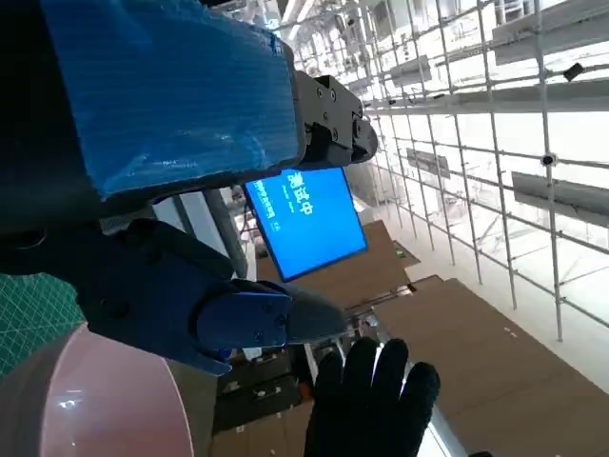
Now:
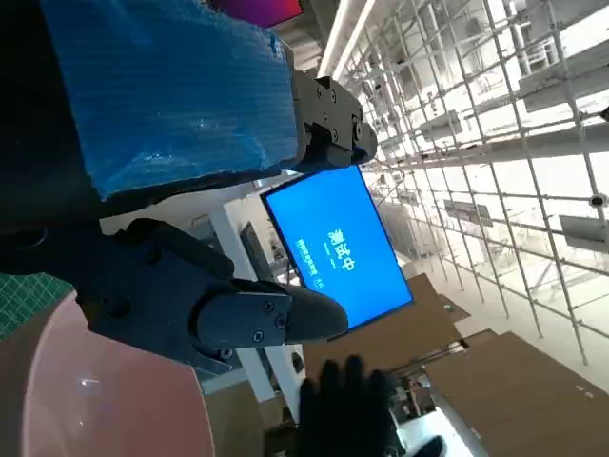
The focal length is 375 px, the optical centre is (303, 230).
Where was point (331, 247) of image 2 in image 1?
[290, 190]
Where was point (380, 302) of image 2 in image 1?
[335, 247]
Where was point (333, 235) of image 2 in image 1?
[292, 178]
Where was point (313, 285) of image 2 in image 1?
[270, 227]
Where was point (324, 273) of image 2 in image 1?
[282, 216]
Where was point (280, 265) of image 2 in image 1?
[237, 205]
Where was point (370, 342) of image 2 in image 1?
[324, 283]
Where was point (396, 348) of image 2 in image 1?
[348, 290]
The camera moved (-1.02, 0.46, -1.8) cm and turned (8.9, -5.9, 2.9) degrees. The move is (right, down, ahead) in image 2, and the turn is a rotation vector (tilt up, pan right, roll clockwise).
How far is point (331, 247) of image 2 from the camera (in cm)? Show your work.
In image 1: (290, 190)
Lens distortion: small
With the camera's turn undone = (290, 190) rotated by (-8.9, 5.9, -2.9) degrees = (328, 248)
Disparity in x = 328 - 331 = -3 px, too small to triangulate
Estimated depth ~ 129.4 cm
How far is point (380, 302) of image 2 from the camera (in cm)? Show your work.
In image 1: (335, 247)
Lens distortion: small
With the camera's turn undone = (335, 247) rotated by (-8.9, 5.9, -2.9) degrees = (378, 304)
Disparity in x = 378 - 380 = -2 px, too small to triangulate
Estimated depth ~ 132.0 cm
